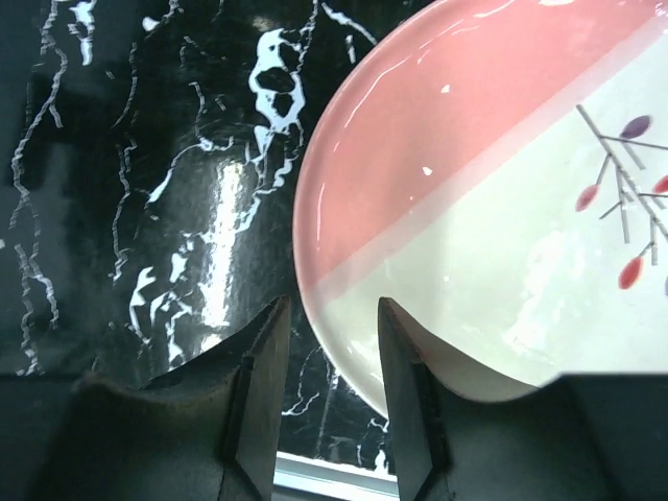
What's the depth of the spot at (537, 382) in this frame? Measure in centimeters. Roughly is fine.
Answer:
19 cm
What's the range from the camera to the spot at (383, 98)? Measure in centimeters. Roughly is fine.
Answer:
17 cm
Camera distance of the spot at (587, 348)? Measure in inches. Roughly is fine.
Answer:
7 in
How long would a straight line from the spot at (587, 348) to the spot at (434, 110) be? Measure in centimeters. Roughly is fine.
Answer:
13 cm
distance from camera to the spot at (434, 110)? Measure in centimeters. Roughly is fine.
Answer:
17 cm
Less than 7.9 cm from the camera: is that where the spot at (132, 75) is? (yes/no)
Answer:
no
